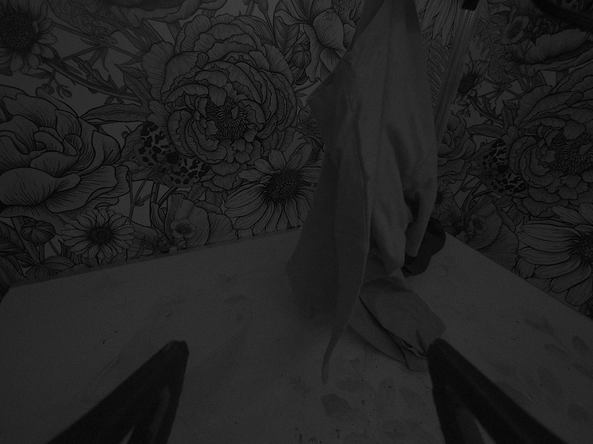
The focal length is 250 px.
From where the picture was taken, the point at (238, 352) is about 43.5 cm away.
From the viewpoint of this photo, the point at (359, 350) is 44.8 cm away.
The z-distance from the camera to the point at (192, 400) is 37.1 cm.
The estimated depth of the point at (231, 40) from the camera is 52.7 cm.
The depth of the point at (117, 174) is 55.2 cm.
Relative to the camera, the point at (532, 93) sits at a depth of 60.7 cm.
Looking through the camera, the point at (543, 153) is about 60.8 cm away.
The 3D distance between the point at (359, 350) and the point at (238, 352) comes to 21.3 cm.
